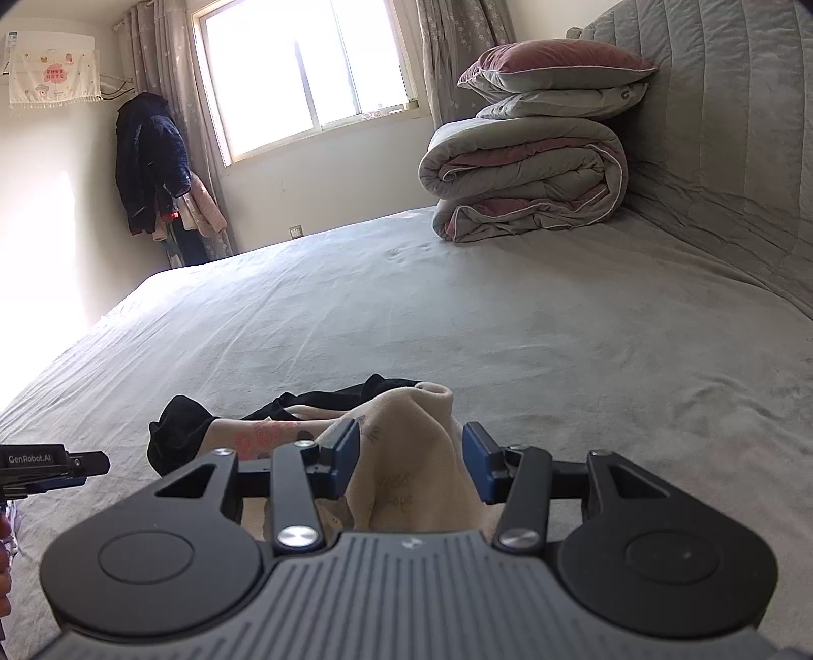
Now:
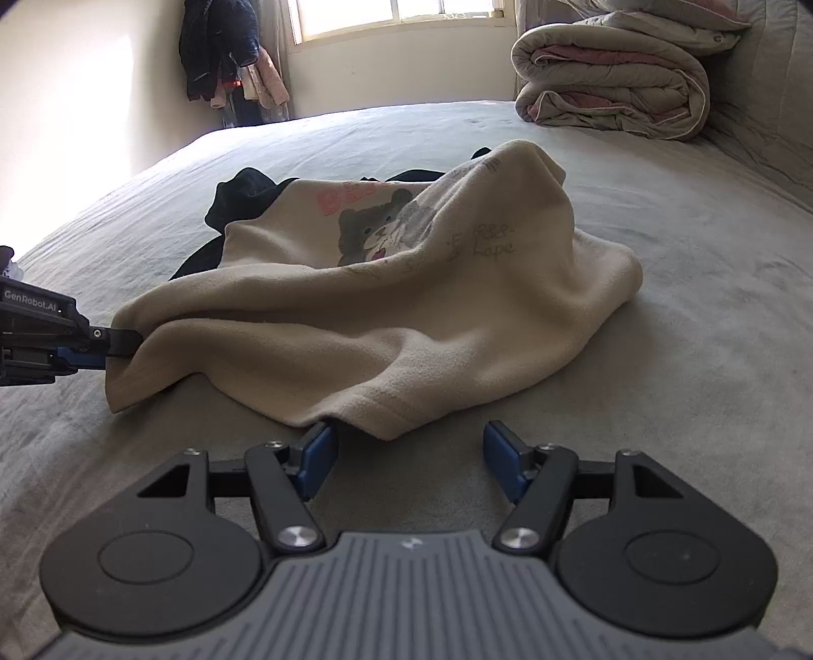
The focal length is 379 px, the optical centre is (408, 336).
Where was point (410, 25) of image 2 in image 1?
[331, 132]
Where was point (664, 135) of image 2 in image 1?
[585, 221]
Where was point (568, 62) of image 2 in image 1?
[476, 170]
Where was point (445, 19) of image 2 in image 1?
[363, 119]
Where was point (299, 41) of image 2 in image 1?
[228, 163]
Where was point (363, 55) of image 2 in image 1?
[290, 171]
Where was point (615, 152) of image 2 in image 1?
[531, 273]
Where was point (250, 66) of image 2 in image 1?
[185, 196]
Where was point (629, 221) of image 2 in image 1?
[535, 399]
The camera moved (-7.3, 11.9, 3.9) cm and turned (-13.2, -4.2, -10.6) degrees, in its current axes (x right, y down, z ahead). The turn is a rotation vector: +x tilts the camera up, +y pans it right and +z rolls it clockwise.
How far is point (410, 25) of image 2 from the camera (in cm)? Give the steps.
Same point in image 1: (331, 132)
Lens distortion: too large to triangulate
Depth by eye ≈ 176.3 cm
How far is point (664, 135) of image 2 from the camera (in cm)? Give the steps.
Same point in image 1: (585, 221)
Lens distortion: too large to triangulate
Depth by eye ≈ 63.3 cm
